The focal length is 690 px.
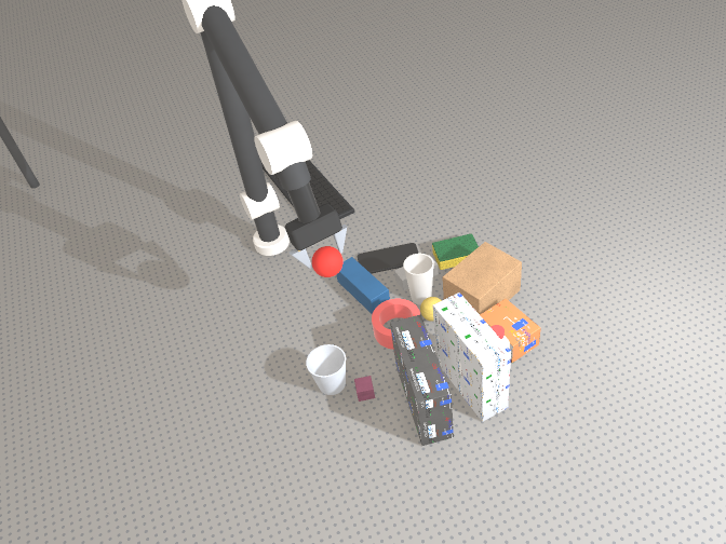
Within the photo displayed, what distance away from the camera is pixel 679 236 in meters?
1.68

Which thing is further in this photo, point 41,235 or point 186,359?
point 41,235

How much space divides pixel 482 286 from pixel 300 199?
19.70 inches

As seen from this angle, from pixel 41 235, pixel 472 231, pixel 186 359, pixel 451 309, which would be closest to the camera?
pixel 451 309

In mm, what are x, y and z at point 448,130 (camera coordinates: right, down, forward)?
(265, -437, 2108)

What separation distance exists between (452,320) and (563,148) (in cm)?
88.5

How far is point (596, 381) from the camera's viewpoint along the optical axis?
4.668 feet

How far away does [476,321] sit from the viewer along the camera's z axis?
1325mm

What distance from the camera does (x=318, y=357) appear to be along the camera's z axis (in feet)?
4.86

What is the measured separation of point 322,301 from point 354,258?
161mm

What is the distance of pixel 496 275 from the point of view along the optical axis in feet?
5.03

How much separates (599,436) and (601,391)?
10.7cm

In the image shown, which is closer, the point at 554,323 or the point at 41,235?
the point at 554,323

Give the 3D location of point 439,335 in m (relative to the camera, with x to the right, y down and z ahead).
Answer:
(0.157, 0.130, 1.410)

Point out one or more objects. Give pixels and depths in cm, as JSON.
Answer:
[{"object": "cup", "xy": [327, 365], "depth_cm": 150.3}, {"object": "block", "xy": [364, 388], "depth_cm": 144.0}, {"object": "box", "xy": [484, 277], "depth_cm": 153.4}]

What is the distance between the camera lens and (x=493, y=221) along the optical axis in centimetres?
179.8

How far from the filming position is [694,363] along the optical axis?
4.672 ft

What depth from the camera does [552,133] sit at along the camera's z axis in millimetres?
2033
